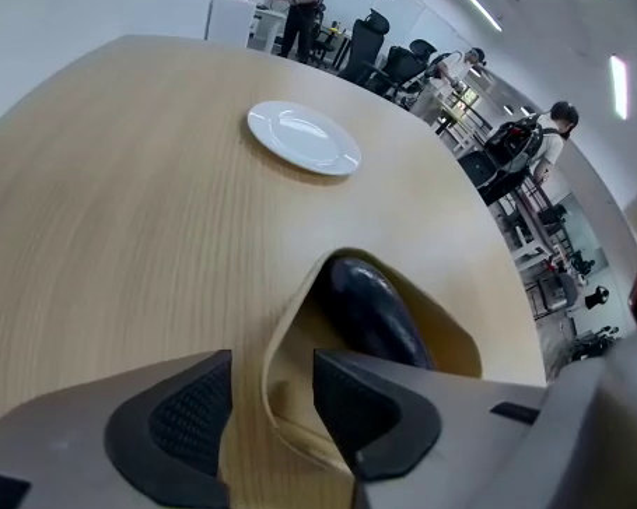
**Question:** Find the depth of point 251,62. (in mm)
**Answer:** 335 mm.

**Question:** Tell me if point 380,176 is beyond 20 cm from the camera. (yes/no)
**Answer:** Yes.

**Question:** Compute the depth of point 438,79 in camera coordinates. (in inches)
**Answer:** 88.0 in.

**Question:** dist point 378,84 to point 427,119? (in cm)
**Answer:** 127.0 cm.

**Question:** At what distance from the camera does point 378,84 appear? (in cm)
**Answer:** 177.6 cm.

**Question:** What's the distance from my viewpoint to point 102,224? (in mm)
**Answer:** 97 mm.

